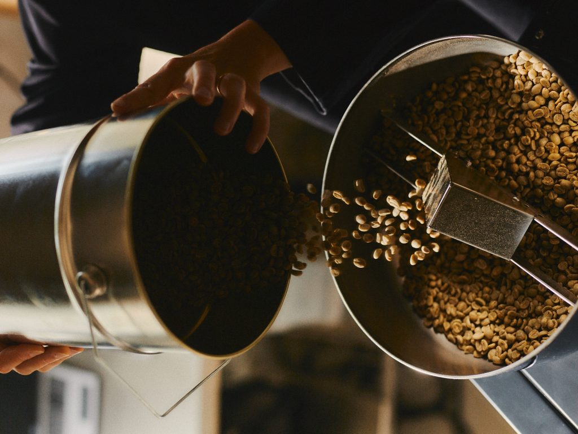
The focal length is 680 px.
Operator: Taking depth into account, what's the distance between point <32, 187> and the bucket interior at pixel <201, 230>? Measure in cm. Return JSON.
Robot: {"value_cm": 15}
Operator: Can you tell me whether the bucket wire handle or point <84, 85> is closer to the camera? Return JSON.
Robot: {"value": "bucket wire handle"}
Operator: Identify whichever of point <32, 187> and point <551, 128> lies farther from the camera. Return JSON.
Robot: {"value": "point <551, 128>"}
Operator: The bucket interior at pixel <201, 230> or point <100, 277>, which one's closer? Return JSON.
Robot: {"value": "point <100, 277>"}
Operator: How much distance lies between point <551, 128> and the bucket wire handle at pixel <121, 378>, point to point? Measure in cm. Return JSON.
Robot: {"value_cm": 49}
